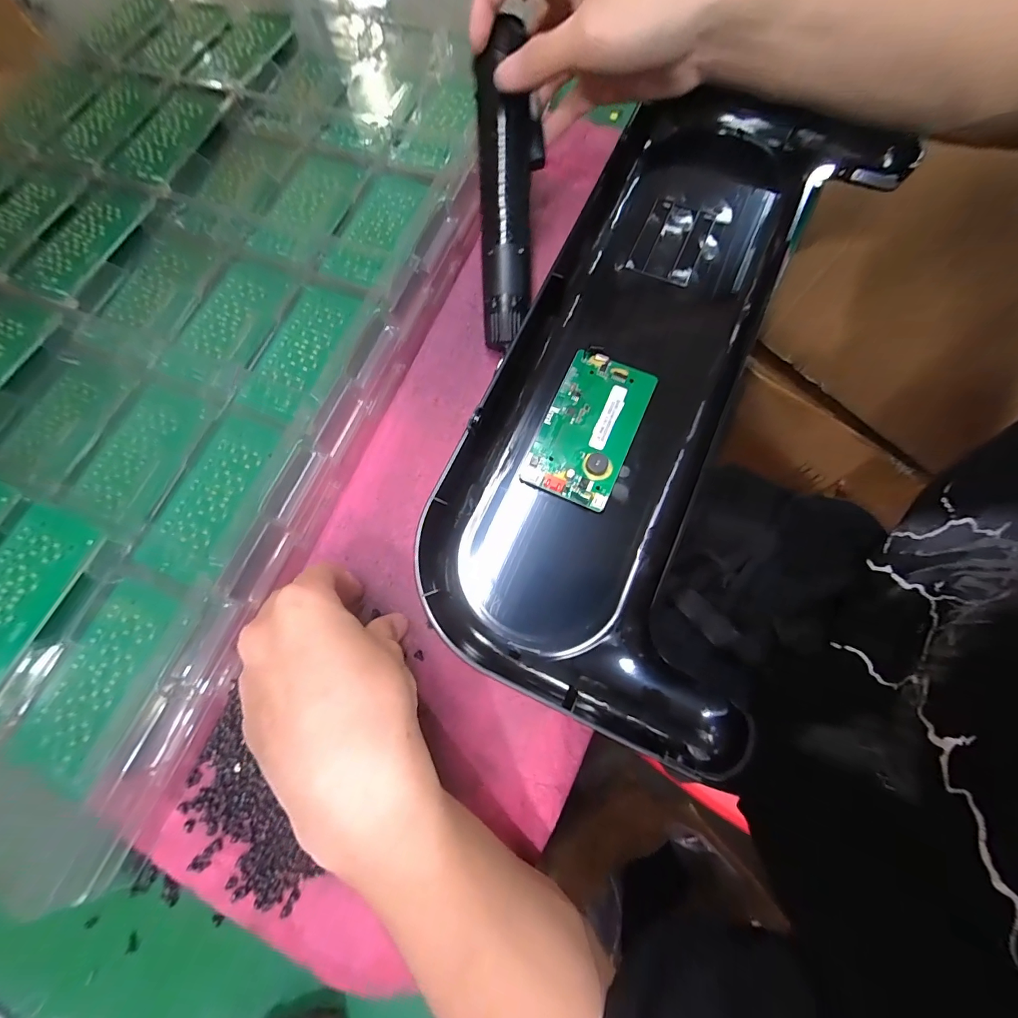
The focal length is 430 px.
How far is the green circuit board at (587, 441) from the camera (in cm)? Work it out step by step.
Edges: (616, 361), (558, 497)
Actual span across the line of sight ≈ 10.1 cm
Span in the image = √((616 - 558)² + (497 - 361)²) = 148 px
Depth = focal length · actual span / span in the image = 430 · 10.1 / 148 = 29.3 cm
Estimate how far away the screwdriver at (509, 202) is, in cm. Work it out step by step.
Edges: (504, 13), (518, 333)
Actual span across the line of sight ≈ 21.6 cm
Span in the image = √((518 - 504)² + (333 - 13)²) = 320 px
Depth = focal length · actual span / span in the image = 430 · 21.6 / 320 = 29.0 cm
